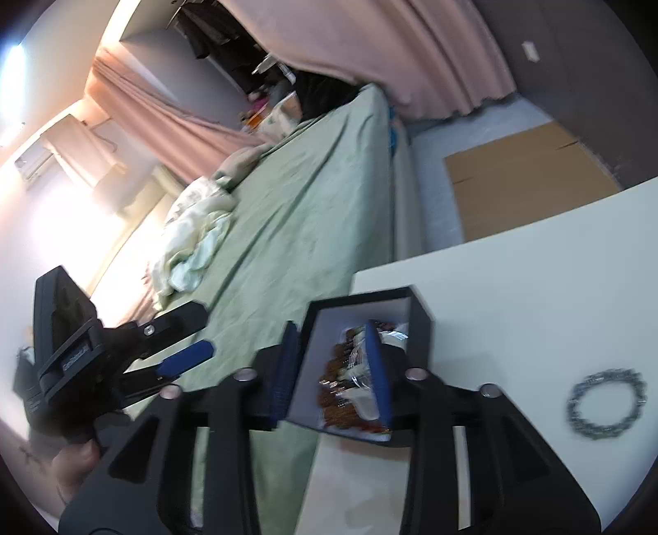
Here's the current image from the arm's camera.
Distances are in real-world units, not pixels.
| direct distance the point at x=241, y=296–the point at x=342, y=284 | 249 mm. |
| the point at x=241, y=296 camera range | 488 mm. |
| depth reading for the point at x=464, y=352 | 177 mm. |
| line length the point at x=274, y=150 to the point at x=496, y=178 | 1284 mm. |
| the point at x=274, y=150 observed depth | 1485 mm. |
| the point at x=523, y=287 distance from viewpoint | 170 mm. |
| the point at x=342, y=284 range from camera | 337 mm. |
